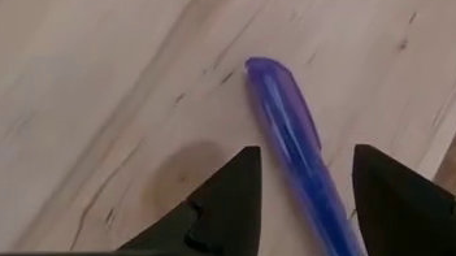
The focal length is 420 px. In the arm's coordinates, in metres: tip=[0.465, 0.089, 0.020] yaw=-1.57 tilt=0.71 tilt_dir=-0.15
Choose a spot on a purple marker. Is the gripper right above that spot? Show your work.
Purple marker: at (295, 142)
Spot straight below the gripper: (301, 172)
Gap right in the picture ≈ -0.002 m
Gap up in the picture ≈ 0.009 m
Picture right, in the arm's axes = (cos(yaw), sin(yaw)) = (cos(-1.57), sin(-1.57)) = (0.001, -1.000)
Picture up, in the arm's axes = (-sin(yaw), cos(yaw)) = (1.000, 0.001)
Move = gap right × picture right + gap up × picture up = -0.002 × (0.001, -1.000) + 0.009 × (1.000, 0.001) = (0.009, 0.002) m
Target = tip + move = (0.465, 0.089) + (0.009, 0.002) = (0.474, 0.091) m
Length of the move = √(0.009² + 0.002²) = 0.009 m
Lined up (within 0.02 m)? 0.009 < 0.02, so yes
